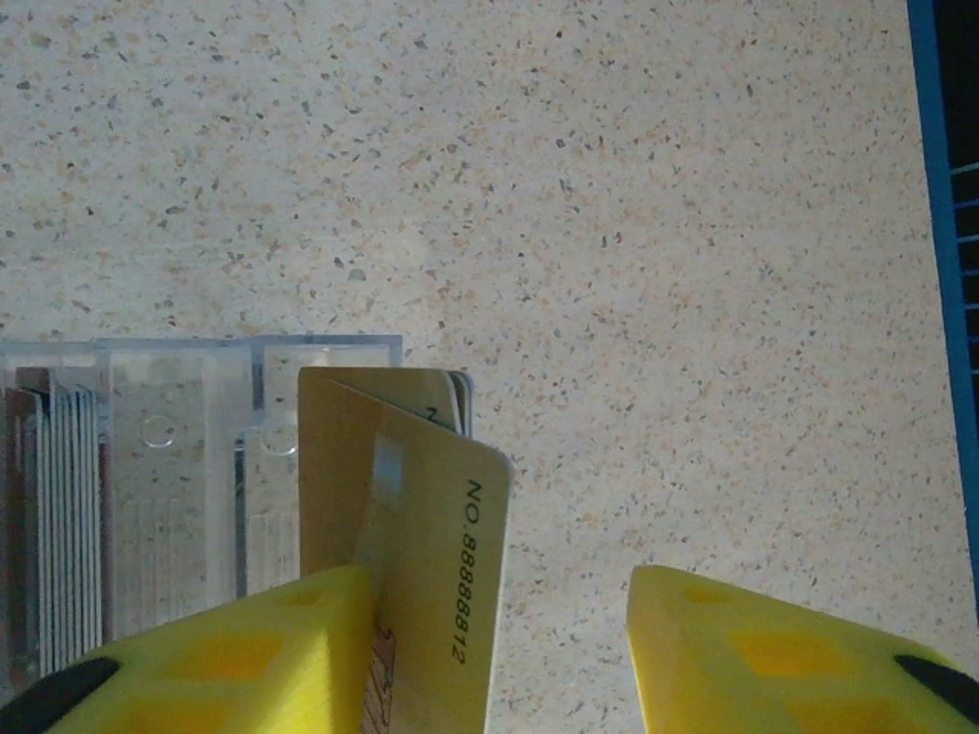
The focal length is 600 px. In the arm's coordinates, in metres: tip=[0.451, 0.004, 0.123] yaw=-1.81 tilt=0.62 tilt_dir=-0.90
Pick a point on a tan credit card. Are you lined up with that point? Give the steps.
Tan credit card: pixel (403, 497)
Where the gripper would land if it went straight down: (363, 487)
Offset right in the image ≈ -0.015 m, after correcting for the viewing angle (in raw pixels, the point is right of the landing spot)
Offset up in the image ≈ 0.016 m
Image right, in the arm's axes = (cos(yaw), sin(yaw)) = (cos(-1.81), sin(-1.81)) = (-0.237, -0.972)
Image up, in the arm's axes = (-sin(yaw), cos(yaw)) = (0.972, -0.237)
Move = offset right × image right + offset up × image up = -0.015 × (-0.237, -0.972) + 0.016 × (0.972, -0.237) = (0.019, 0.011) m
New position = tip + move = (0.451, 0.004) + (0.019, 0.011) = (0.470, 0.015) m
Distance to move = √(0.019² + 0.011²) = 0.022 m
Lined up (within 0.02 m)? 0.022 ≥ 0.02, so no
